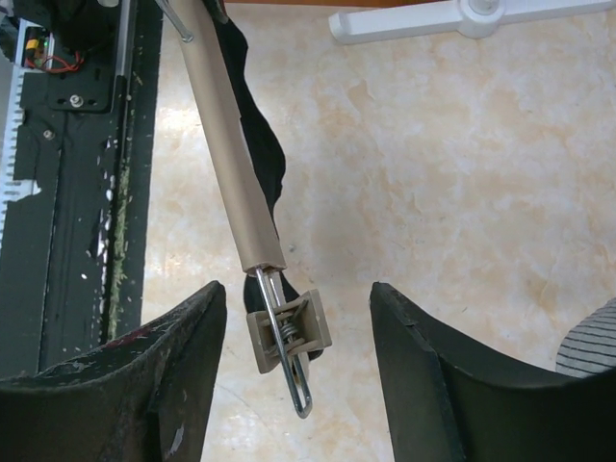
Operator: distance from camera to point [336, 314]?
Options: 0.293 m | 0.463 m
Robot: 0.463 m
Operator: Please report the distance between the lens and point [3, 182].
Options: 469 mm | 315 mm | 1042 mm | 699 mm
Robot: 469 mm
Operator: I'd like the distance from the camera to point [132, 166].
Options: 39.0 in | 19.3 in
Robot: 19.3 in
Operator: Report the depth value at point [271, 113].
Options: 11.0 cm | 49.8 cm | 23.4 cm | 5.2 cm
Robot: 49.8 cm
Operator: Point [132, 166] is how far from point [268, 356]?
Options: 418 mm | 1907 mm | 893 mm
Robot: 418 mm
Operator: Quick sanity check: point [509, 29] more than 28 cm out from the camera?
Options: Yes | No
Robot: Yes
